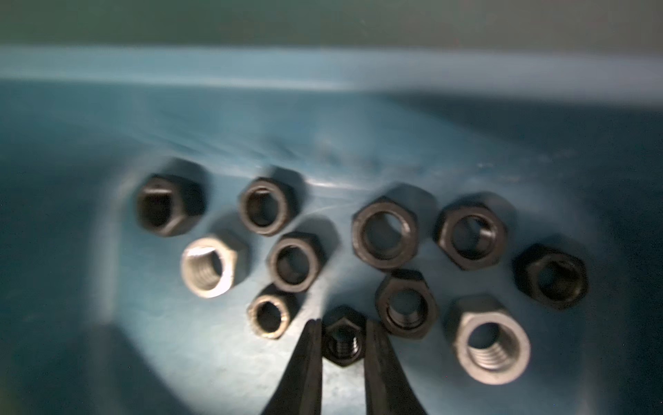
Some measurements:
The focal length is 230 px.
what's the real distance the point at (294, 332) to the point at (138, 310) -> 8.2 centimeters.
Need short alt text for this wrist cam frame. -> Gripper over metal nuts in a blue bin
Work out how far the small black nut located at (343, 345) is from the point at (89, 173). -> 12.6 centimeters.
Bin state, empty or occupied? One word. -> Occupied
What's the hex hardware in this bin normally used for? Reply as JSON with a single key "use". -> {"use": "threading onto a bolt or screw to fasten parts together"}
How distant is the point at (61, 298) from the point at (128, 147)? -> 7.4 centimeters.
the small black nut located at (343, 345) further than 20 centimeters from cam -> No.
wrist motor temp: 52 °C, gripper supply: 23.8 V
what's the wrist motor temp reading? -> 52 °C
